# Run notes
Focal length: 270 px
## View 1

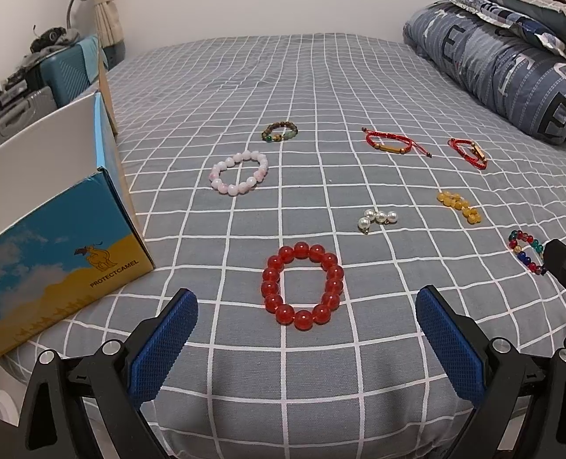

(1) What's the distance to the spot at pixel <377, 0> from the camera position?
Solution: approximately 83.0 cm
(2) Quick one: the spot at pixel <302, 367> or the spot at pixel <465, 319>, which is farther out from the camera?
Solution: the spot at pixel <302, 367>
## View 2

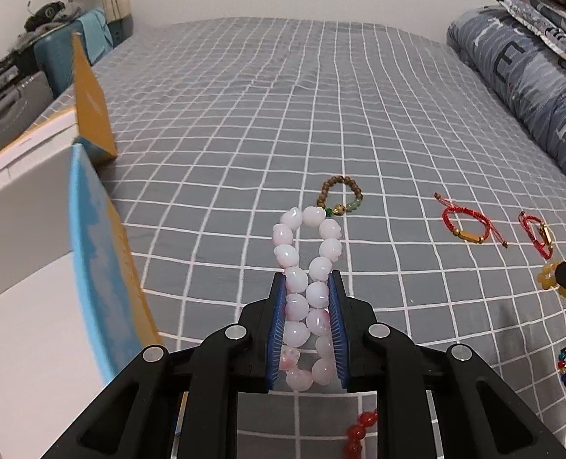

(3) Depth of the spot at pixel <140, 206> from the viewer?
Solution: approximately 29.6 cm
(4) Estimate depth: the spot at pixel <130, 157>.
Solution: approximately 36.5 cm
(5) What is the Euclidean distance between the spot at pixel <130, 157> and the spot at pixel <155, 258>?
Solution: approximately 21.0 cm
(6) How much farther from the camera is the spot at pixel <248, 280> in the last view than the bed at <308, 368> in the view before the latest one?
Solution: 8.1 cm
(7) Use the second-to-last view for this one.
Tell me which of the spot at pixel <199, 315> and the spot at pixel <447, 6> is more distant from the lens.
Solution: the spot at pixel <447, 6>
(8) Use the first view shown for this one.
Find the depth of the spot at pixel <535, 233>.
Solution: approximately 23.2 cm
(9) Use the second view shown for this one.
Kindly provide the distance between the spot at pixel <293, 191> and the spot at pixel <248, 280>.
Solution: approximately 12.7 cm
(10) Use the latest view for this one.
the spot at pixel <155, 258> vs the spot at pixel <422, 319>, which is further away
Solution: the spot at pixel <155, 258>
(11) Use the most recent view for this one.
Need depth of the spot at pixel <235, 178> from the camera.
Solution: approximately 33.3 cm
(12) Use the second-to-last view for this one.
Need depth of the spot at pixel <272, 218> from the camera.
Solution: approximately 26.6 cm
